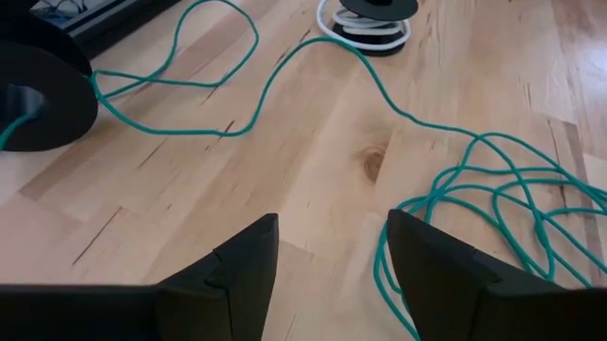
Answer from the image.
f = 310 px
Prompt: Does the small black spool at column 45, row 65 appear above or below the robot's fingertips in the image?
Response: The small black spool at column 45, row 65 appears above the robot's fingertips in the image.

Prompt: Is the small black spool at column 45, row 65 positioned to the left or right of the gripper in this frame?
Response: Left, I think.

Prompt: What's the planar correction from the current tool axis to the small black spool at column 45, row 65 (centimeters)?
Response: Go 13.5 cm left and 5.4 cm up.

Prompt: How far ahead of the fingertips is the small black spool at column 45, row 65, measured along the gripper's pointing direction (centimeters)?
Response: 5.7 cm more.

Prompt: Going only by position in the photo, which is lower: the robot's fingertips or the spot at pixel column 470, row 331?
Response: The spot at pixel column 470, row 331 is lower in the photo.

